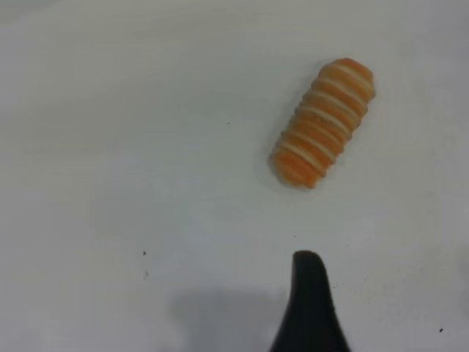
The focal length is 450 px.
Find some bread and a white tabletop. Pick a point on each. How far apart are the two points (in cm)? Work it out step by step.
Bread: at (322, 123), depth: about 44.3 cm
White tabletop: at (110, 147), depth: about 48.6 cm
Difference in the image plane: about 22.3 cm
Depth difference = 48.6 - 44.3 = 4.3 cm
Straight-line distance = sqrt(difference in the image plane^2 + depth difference^2) = sqrt(22.3^2 + 4.3^2) = 22.7 cm
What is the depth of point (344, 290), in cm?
43.9
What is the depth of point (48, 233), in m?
0.464
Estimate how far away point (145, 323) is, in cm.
43.8
